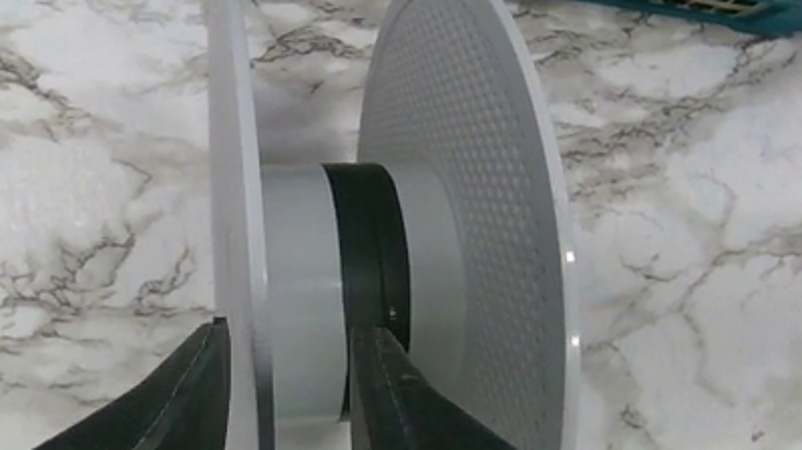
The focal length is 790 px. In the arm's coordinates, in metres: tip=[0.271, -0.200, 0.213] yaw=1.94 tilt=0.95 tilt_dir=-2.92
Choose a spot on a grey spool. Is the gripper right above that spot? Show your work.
Grey spool: at (455, 123)
Spot straight below the gripper: (294, 347)
Gap right in the picture ≈ 0.049 m
Gap up in the picture ≈ 0.055 m
Picture right, in the arm's axes = (cos(yaw), sin(yaw)) = (cos(1.94), sin(1.94)) = (-0.361, 0.933)
Picture up, in the arm's axes = (-sin(yaw), cos(yaw)) = (-0.933, -0.361)
Move = gap right × picture right + gap up × picture up = 0.049 × (-0.361, 0.933) + 0.055 × (-0.933, -0.361) = (-0.069, 0.026) m
Target = tip + move = (0.271, -0.200) + (-0.069, 0.026) = (0.202, -0.174) m
Distance to move = √((-0.069)² + 0.026²) = 0.074 m
Lined up (within 0.02 m)? 0.074 ≥ 0.02, so no
